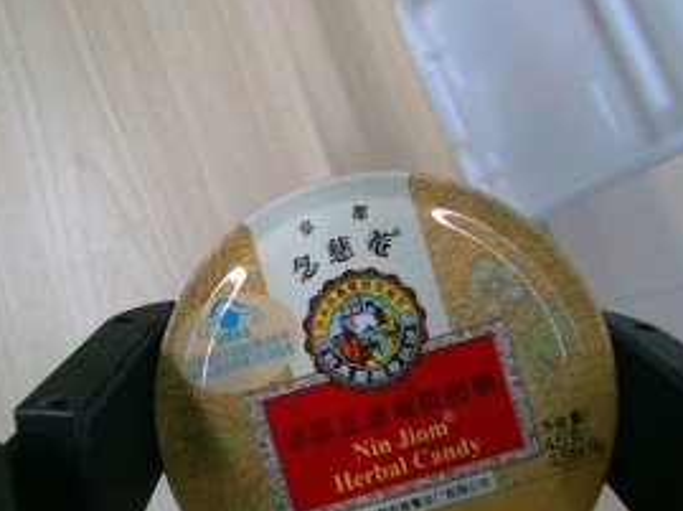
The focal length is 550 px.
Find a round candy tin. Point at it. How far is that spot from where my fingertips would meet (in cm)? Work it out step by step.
Where the fingertips would meet: pixel (362, 326), depth: about 11.2 cm
Round candy tin: pixel (384, 400), depth: about 7.8 cm
Ahead = object depth - fingertip depth = 7.8 - 11.2 = -3.4 cm
Right of the fingertips: about 0.0 cm
Down from the fingertips: about 0.8 cm
Distance = sqrt(ahead^2 + right^2 + down^2) = sqrt((-3.4)^2 + 0.0^2 + 0.8^2) = 3.5 cm
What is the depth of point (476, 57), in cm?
13.3
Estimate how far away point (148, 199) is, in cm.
18.7
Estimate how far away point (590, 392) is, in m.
0.08
